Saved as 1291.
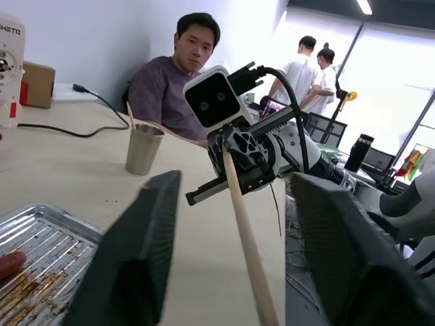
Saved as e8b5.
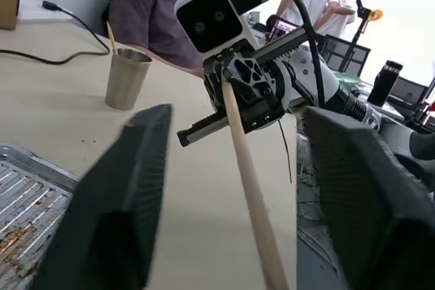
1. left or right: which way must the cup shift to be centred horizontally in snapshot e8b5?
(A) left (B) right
(B)
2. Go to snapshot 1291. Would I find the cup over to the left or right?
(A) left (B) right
(A)
